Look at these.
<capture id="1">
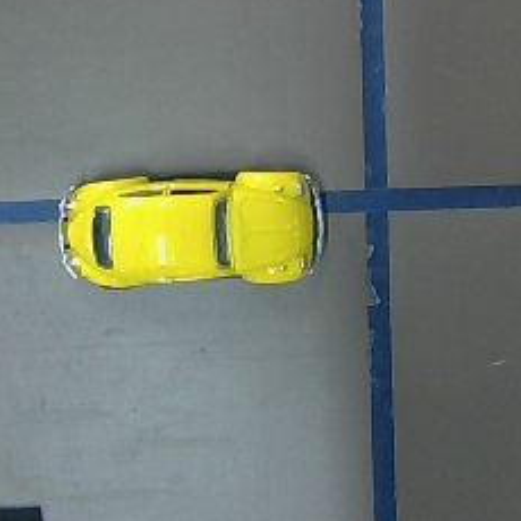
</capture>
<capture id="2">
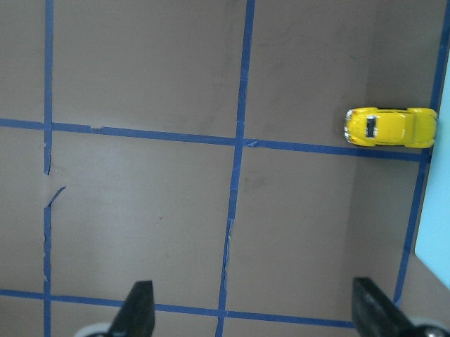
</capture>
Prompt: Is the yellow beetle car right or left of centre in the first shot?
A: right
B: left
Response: B

